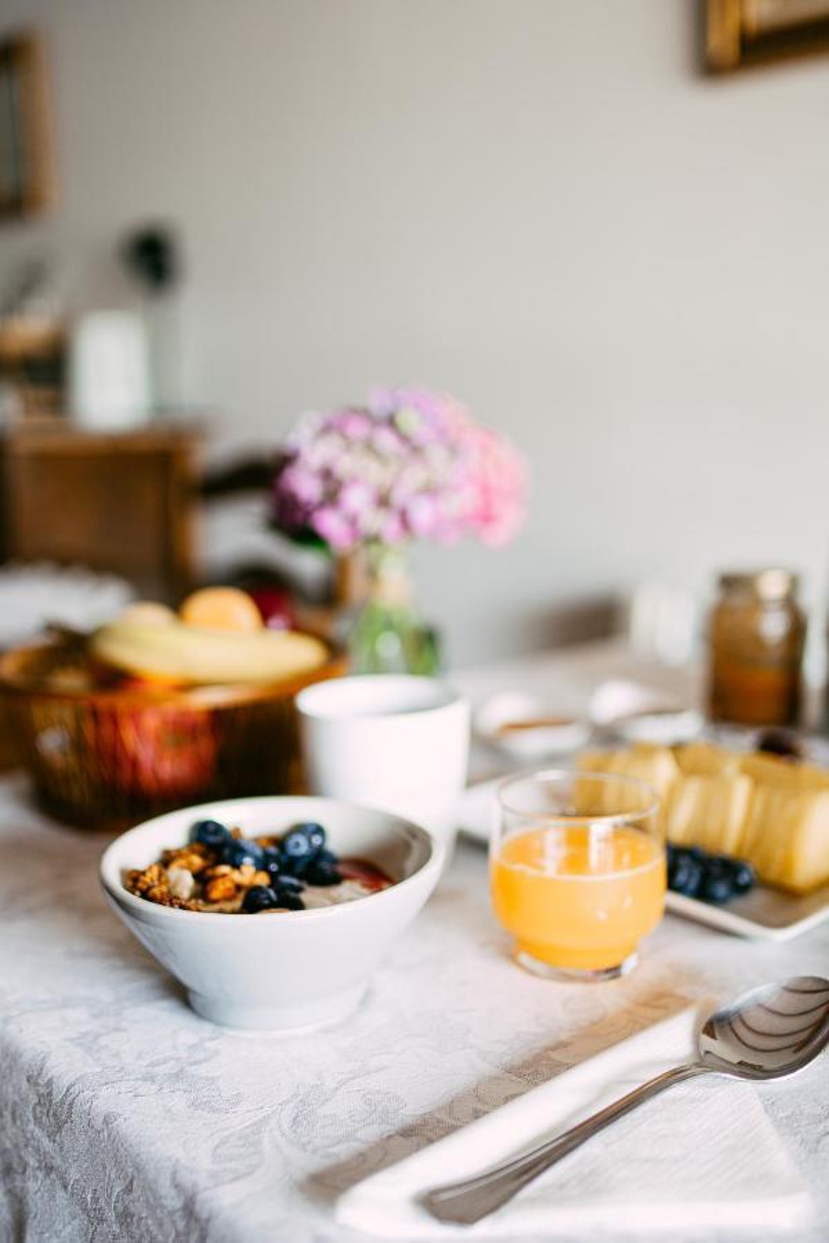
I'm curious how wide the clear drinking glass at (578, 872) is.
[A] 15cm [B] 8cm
[B] 8cm

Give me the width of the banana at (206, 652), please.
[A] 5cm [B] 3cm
[B] 3cm

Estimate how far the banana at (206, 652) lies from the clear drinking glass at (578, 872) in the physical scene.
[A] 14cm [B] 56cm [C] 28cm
[C] 28cm

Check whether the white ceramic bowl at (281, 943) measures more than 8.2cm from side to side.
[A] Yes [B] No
[A] Yes

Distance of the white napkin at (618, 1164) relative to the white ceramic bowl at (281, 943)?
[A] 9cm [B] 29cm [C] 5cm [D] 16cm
[D] 16cm

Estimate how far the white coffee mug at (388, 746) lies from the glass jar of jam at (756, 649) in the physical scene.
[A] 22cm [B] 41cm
[B] 41cm

